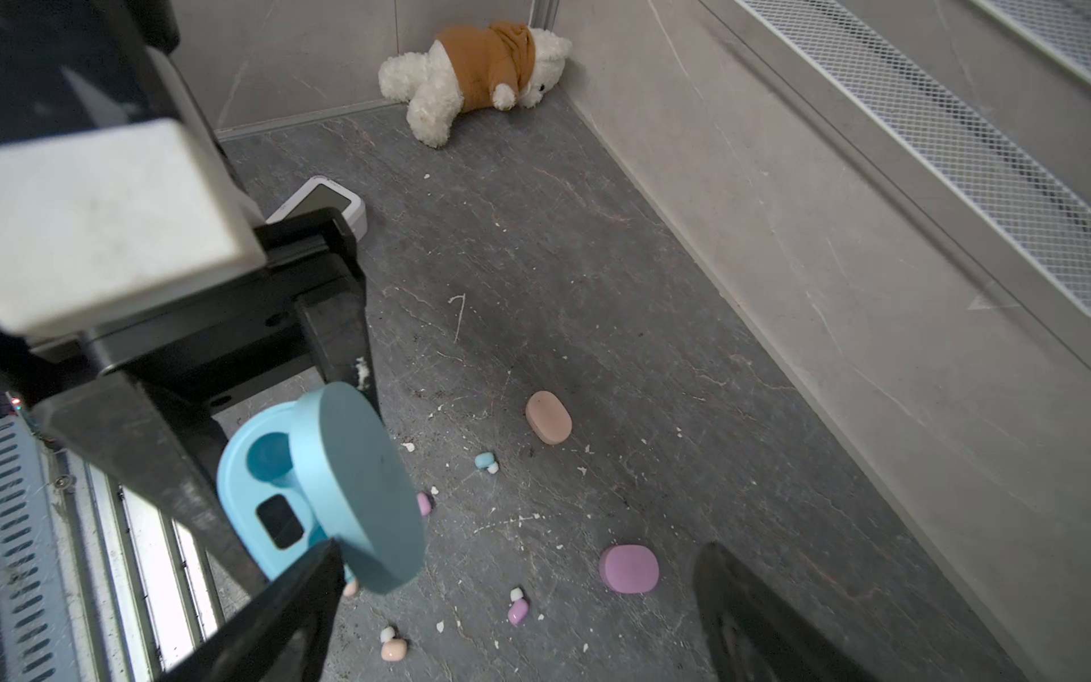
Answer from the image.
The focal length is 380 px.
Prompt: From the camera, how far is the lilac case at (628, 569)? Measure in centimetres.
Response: 38.9 cm

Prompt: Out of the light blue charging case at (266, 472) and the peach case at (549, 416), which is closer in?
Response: the light blue charging case

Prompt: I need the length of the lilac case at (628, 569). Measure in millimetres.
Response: 65 mm

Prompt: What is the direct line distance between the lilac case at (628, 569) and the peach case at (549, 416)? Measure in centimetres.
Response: 16.5 cm

